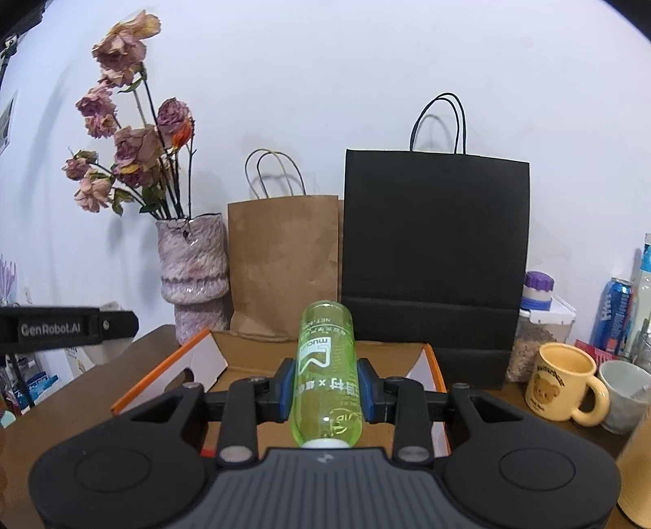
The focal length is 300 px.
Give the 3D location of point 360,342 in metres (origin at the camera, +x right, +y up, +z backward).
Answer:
(0.046, -0.066, -0.406)

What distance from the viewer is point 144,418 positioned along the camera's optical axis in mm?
69

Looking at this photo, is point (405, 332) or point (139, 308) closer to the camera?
point (405, 332)

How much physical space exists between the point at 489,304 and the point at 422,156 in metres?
0.212

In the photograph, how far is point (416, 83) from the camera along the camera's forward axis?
15.59 inches

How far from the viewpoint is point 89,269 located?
0.721 meters

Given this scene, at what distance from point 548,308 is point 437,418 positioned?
1.277 ft

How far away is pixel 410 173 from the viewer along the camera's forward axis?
1.163 feet

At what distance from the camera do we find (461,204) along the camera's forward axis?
1.130ft

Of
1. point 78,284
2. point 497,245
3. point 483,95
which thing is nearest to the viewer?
point 497,245

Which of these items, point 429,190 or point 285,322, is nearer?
point 429,190

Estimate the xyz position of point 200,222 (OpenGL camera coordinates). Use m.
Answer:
(-0.207, 0.118, -0.458)

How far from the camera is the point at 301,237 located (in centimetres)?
46.0

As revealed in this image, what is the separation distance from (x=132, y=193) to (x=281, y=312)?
382 mm

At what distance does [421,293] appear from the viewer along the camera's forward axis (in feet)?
1.271

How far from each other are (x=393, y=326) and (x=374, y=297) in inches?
1.89

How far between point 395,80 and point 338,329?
0.465m

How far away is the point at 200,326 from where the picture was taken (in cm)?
51.1

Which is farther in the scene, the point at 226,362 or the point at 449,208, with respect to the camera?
the point at 226,362

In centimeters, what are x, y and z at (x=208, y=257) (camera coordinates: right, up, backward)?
(-19.8, 6.2, -48.3)

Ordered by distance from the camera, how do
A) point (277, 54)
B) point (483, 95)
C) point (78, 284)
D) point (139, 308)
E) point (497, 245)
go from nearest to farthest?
point (497, 245), point (483, 95), point (277, 54), point (139, 308), point (78, 284)

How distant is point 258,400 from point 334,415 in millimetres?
31

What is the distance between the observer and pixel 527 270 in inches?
17.38
